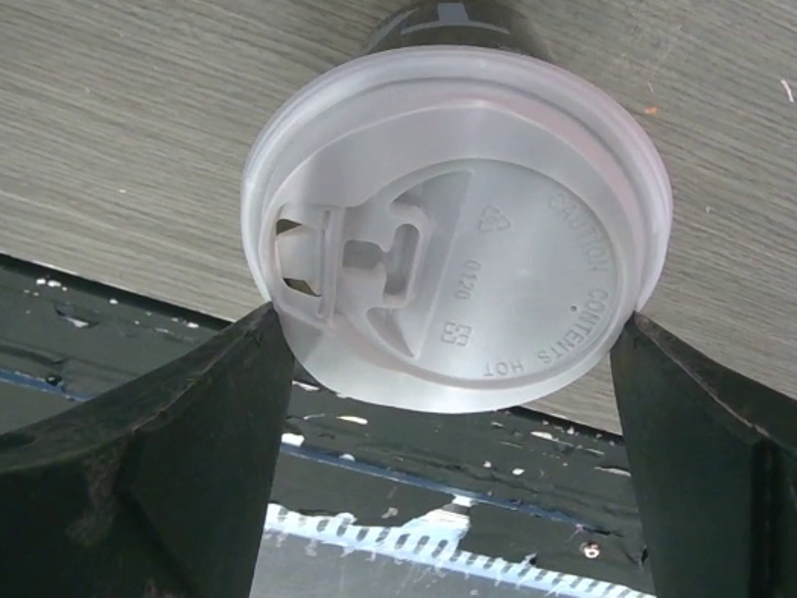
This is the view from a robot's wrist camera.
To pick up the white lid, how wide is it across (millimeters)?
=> 85
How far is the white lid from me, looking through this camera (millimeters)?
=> 121
